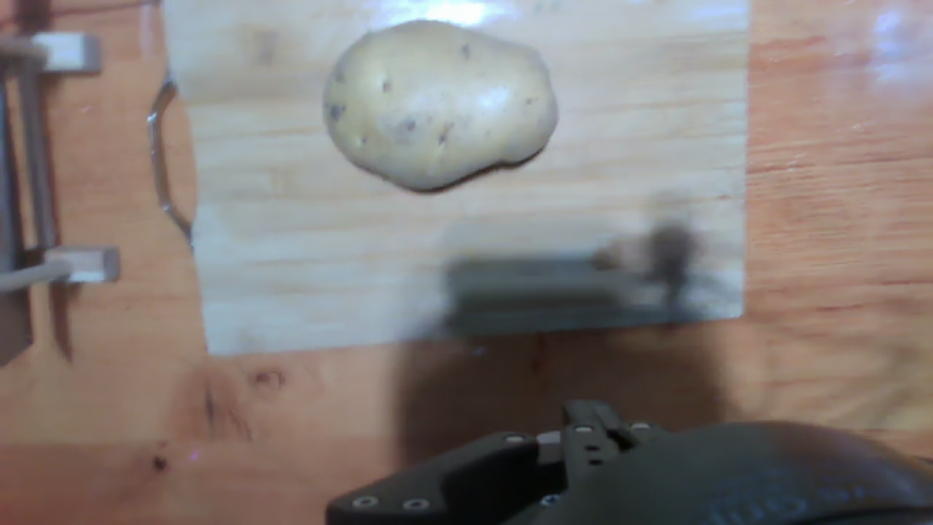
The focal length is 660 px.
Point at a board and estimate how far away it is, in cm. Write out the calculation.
Location: (588, 239)
Endpoints: (197, 177), (744, 177)
Apparent size = 744 − 197 = 547 px
Actual size ≈ 32.5 cm
Distance = focal length × actual size / apparent size = 660 × 32.5 / 547 = 39.2 cm
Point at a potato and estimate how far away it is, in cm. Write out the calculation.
Location: (442, 104)
Endpoints: (328, 132), (545, 70)
Apparent size = √((545 − 328)² + (132 − 70)²) = 226 px
Actual size ≈ 11.7 cm
Distance = focal length × actual size / apparent size = 660 × 11.7 / 226 = 34.2 cm
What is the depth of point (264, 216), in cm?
39.5
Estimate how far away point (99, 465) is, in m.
0.430
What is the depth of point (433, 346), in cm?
41.6
